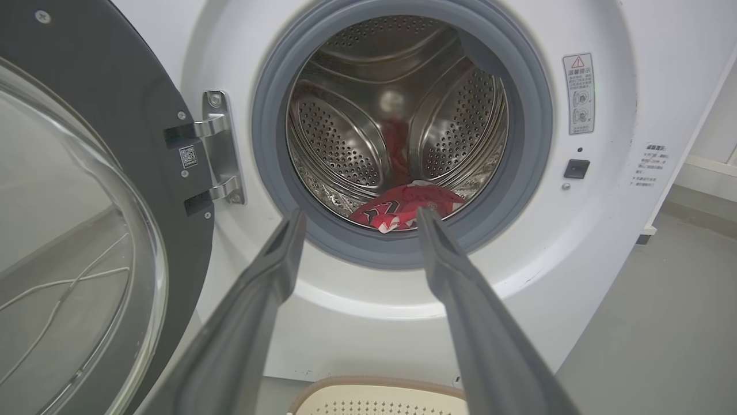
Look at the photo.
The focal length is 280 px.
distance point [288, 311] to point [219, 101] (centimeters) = 32
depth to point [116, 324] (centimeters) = 24
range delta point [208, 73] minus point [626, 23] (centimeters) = 7
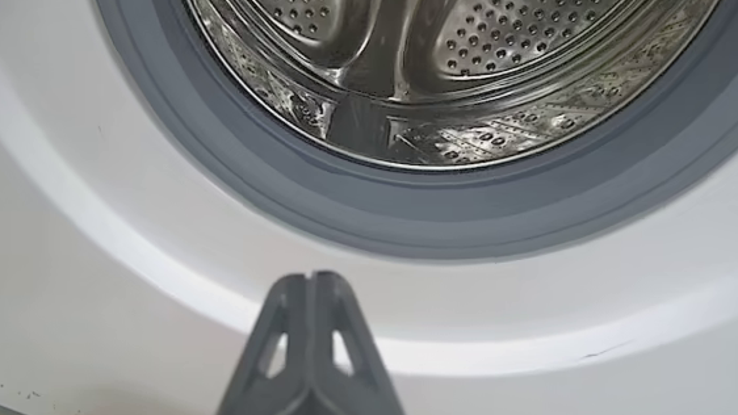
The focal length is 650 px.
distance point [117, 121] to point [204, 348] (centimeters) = 16
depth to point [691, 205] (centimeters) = 36
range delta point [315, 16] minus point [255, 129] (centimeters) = 33
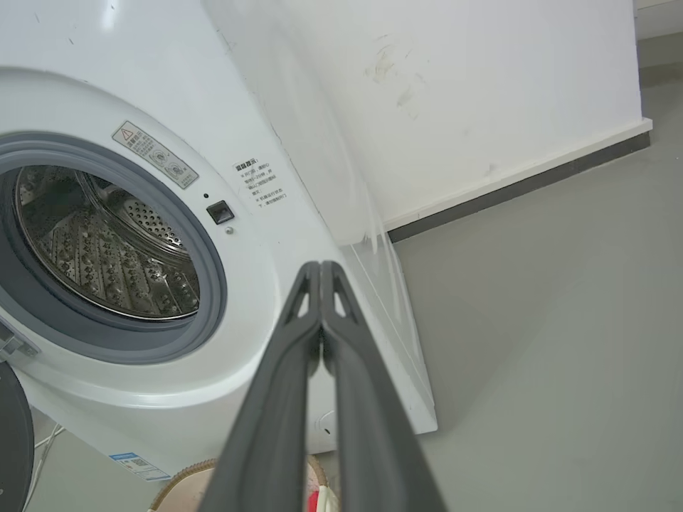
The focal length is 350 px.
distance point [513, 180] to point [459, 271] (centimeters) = 30
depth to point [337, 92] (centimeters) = 86
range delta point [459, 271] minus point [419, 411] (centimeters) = 34
